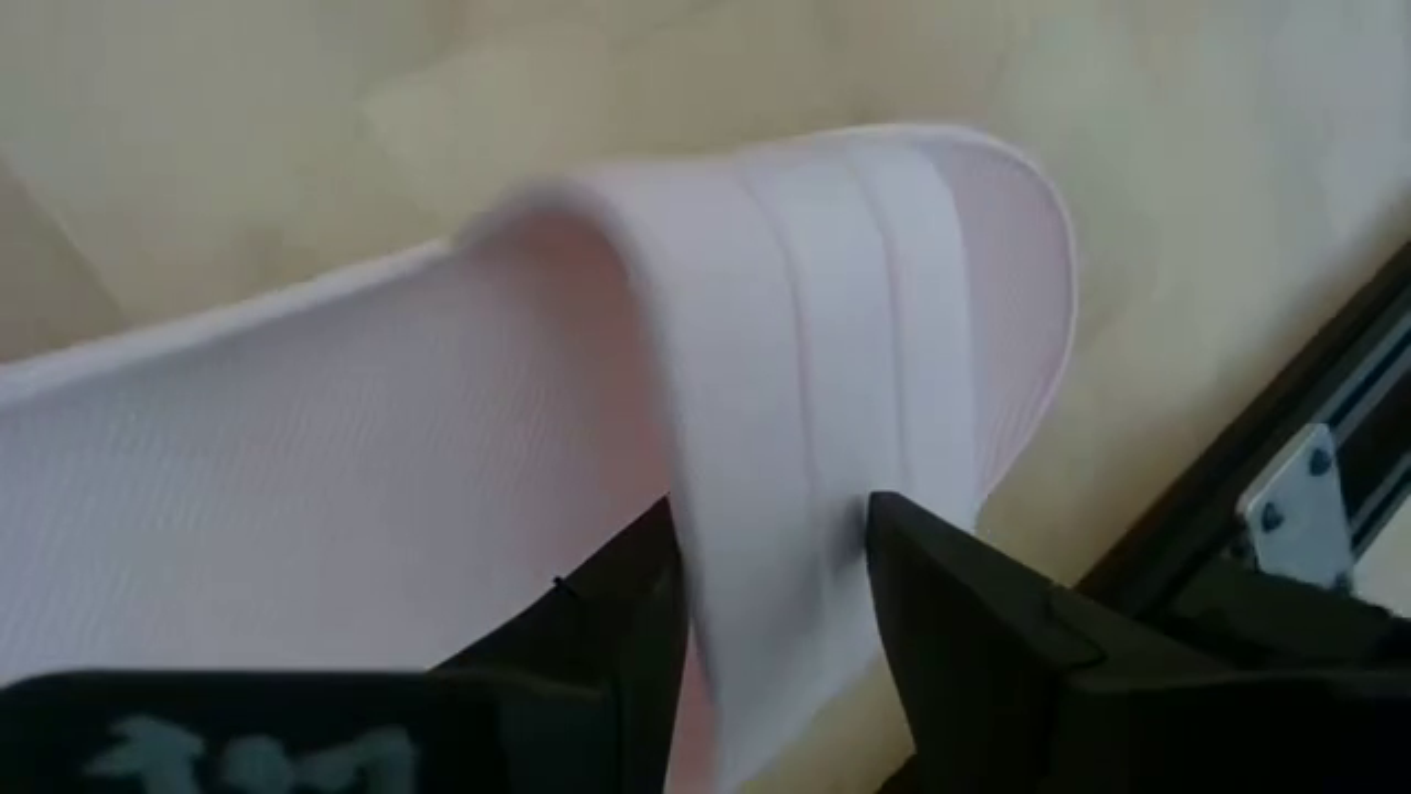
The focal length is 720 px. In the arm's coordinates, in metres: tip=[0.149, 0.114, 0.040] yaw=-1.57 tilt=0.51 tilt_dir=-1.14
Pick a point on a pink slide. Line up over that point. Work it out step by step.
Pink slide: pixel (752, 329)
Spot straight below the gripper: (645, 452)
Offset right in the picture ≈ -0.006 m, after correcting for the viewing angle (in raw pixels, the point is right of the landing spot)
Offset up in the picture ≈ 0.029 m
Picture right, in the arm's axes = (cos(yaw), sin(yaw)) = (cos(-1.57), sin(-1.57)) = (0.001, -1.000)
Picture up, in the arm's axes = (-sin(yaw), cos(yaw)) = (1.000, 0.001)
Move = offset right × picture right + offset up × picture up = -0.006 × (0.001, -1.000) + 0.029 × (1.000, 0.001) = (0.029, 0.006) m
New position = tip + move = (0.149, 0.114) + (0.029, 0.006) = (0.178, 0.120) m
Length of the move = √(0.029² + 0.006²) = 0.030 m
Lined up before moving (within 0.02 m)? 0.030 ≥ 0.02, so no
